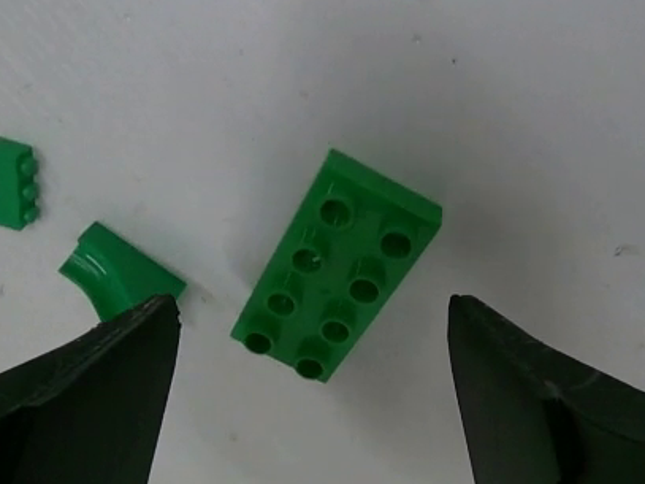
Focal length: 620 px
[request] From where the camera sits, does the small dark green lego at pixel (10, 181) lie nearer than the point at (501, 361)?
1. No
2. Yes
[reply] 1. No
[request] quick q: the point at (99, 237) under 0.1 metres from the cam?
1. No
2. Yes
[reply] 1. No
[request] how far away is the point at (366, 94) from the camera in this shot
1. 0.07 metres
2. 0.14 metres
[reply] 2. 0.14 metres
[request] What is the Euclidean distance between the point at (271, 202) and the small dark green lego at pixel (10, 181)?
1. 0.07 metres
2. 0.10 metres
[reply] 1. 0.07 metres
